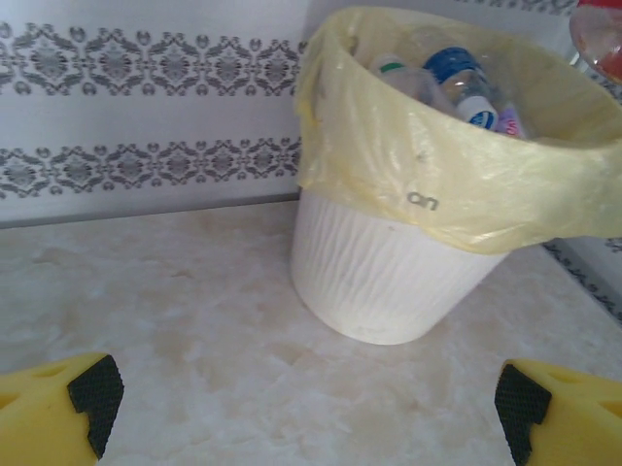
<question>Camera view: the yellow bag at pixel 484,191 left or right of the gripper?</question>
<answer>My answer: right.</answer>
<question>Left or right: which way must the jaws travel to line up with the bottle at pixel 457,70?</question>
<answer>Right, no doubt.</answer>
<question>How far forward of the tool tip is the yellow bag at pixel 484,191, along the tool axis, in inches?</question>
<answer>About 7.0 inches.</answer>
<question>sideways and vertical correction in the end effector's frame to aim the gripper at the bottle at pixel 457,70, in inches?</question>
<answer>Move 5.3 inches right and 2.2 inches up.</answer>
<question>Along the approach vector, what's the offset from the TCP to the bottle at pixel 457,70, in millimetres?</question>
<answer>Close to 304 millimetres.</answer>
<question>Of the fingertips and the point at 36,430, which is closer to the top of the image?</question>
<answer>The fingertips are nearer the top of the image than the point at 36,430.</answer>
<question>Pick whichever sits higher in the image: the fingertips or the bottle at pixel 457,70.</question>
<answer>In the image, the bottle at pixel 457,70 appears higher than the fingertips.</answer>
